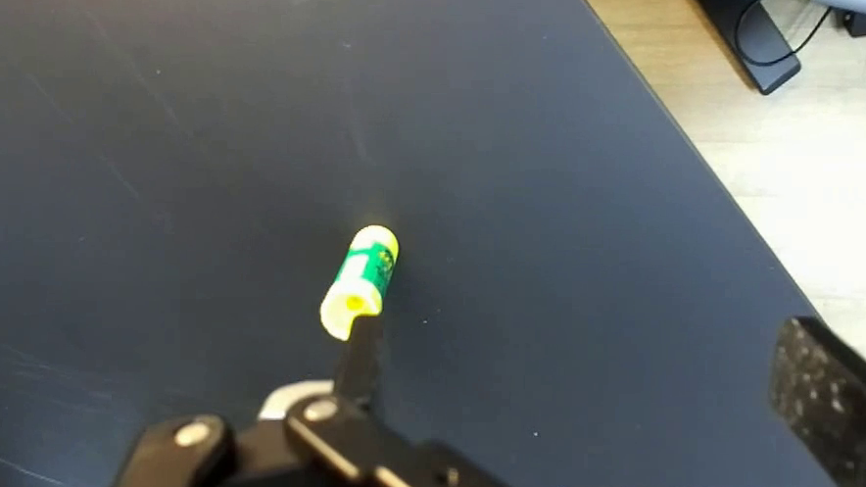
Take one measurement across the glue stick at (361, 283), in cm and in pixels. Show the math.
Physical size ≈ 3.0 cm
Edges: (338, 272), (385, 294)
Size in pixels = sqrt((385 - 338)^2 + (294 - 272)^2) = 52 px
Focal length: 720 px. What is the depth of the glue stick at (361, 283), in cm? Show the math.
Distance from the camera = focal length * physical size / size in pixels = 720 * 3.0 / 52 = 41.5 cm
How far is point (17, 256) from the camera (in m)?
0.498
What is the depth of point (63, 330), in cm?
51.7
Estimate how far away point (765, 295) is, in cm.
49.0
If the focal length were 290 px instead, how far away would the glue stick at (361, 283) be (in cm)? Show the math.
Distance from the camera = focal length * physical size / size in pixels = 290 * 3.0 / 52 = 16.7 cm
